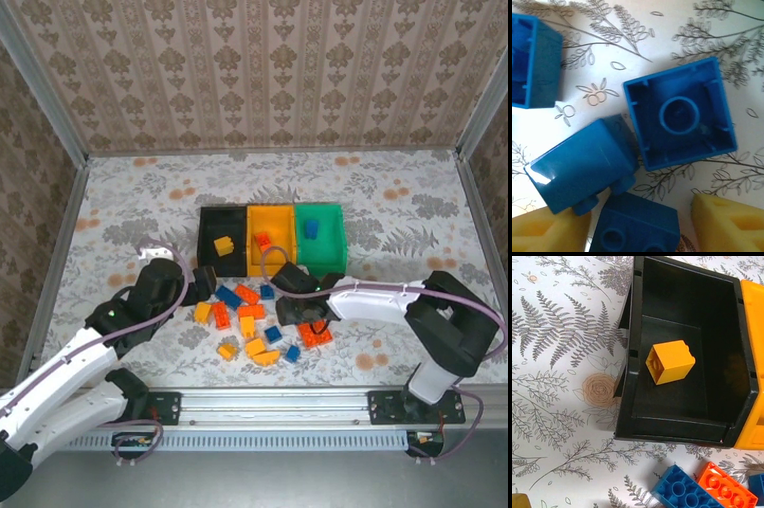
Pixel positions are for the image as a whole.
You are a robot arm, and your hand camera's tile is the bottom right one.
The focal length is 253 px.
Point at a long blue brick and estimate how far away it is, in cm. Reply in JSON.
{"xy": [691, 498], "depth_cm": 23.4}
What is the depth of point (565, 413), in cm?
24.5
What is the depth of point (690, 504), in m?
0.232
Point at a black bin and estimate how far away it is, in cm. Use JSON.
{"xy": [701, 320], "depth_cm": 32.3}
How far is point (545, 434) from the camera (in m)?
0.233
